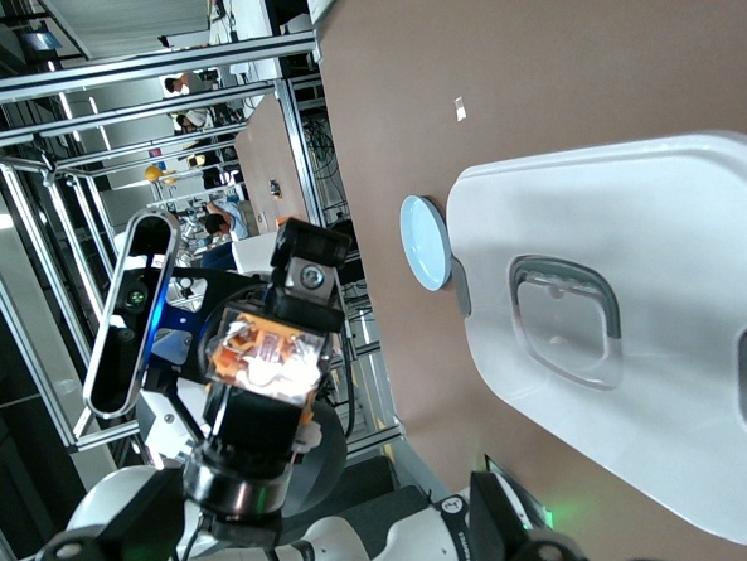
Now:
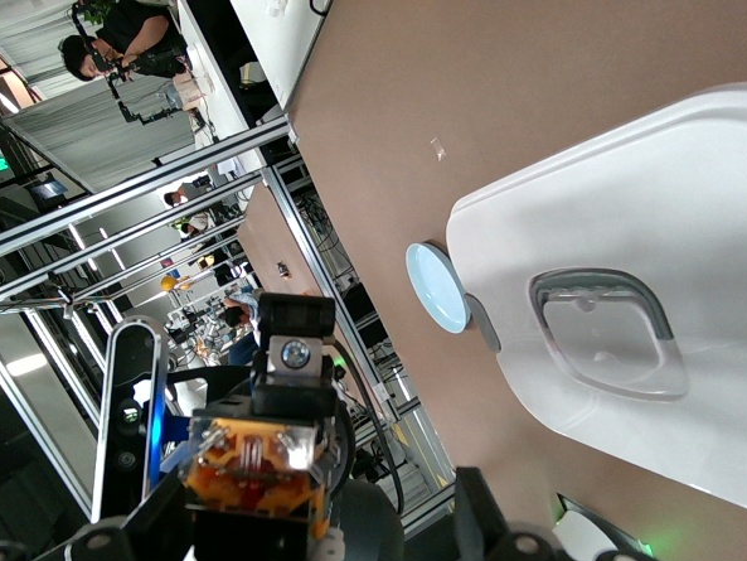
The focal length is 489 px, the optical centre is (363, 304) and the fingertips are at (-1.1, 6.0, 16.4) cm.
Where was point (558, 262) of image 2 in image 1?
[542, 249]
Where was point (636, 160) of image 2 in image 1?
[633, 177]
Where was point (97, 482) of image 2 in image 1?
[98, 350]
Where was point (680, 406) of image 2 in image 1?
[609, 396]
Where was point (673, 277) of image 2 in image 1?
[634, 286]
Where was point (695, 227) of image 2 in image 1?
[665, 248]
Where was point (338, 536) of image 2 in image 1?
[316, 427]
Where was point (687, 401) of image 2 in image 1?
[615, 393]
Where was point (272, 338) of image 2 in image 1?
[294, 259]
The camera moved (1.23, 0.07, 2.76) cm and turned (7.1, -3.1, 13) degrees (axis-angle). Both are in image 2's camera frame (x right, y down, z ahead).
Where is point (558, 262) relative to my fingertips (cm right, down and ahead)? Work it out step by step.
Match in image 1: (542, 249)
Lens distortion: small
With the camera's turn undone = (542, 249) rotated by (-7.1, 3.1, -13) degrees = (560, 267)
Disparity in y = 267 - 262 = 5 px, too small to triangulate
Depth by eye ≈ 33.6 cm
Right of the camera = (x - centre x) · depth / focal length = (558 - 363) · 33.6 / 489 = 13.4 cm
Down from the camera = (y - centre y) · depth / focal length = (262 - 304) · 33.6 / 489 = -2.9 cm
Offset = (right, down, depth) - fingertips = (13.4, -2.9, 33.6) - (-1.1, 6.0, 16.4) = (14.5, -8.9, 17.2) cm
Between the fingers? no
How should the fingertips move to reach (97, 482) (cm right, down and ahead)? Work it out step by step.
Match in image 1: (98, 350)
Lens distortion: small
With the camera's turn undone = (98, 350) rotated by (-7.1, 3.1, -13) degrees = (148, 466)
Disparity in x = 148 - 97 = 51 px
Pixels from centre = 148 - 363 = -215 px
Depth = (focal length · move right - pixels from centre · move ahead) / disparity = (489 · 1.23 - (-215) · 2.76) / 51 = (601.47 - (-593.4)) / 51 = 1194.87 / 51 = 23.4 cm
Right of the camera ≈ -12.9 cm
Down from the camera ≈ 8.6 cm
Offset = (right, down, depth) - fingertips = (-12.9, 8.6, 23.4) - (-1.1, 6.0, 16.4) = (-11.8, 2.6, 7.0) cm
Between the fingers? no
